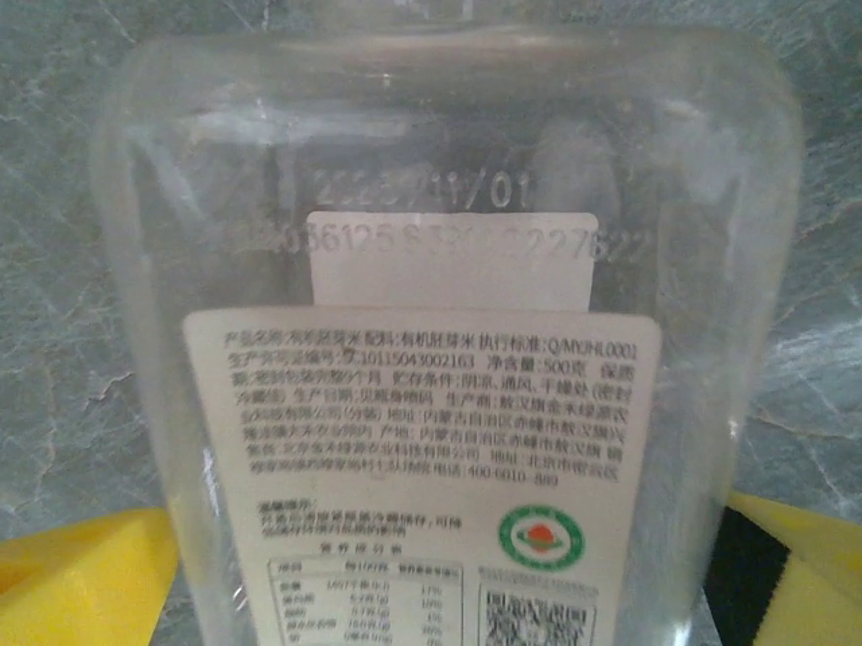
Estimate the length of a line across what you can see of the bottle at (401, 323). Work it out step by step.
Physical size ≈ 15.0 cm
Edges: (125, 323), (768, 323)
Apparent size = 768 − 125 = 643 px
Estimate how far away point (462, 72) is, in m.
0.100
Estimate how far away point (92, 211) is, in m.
0.121
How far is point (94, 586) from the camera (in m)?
0.075
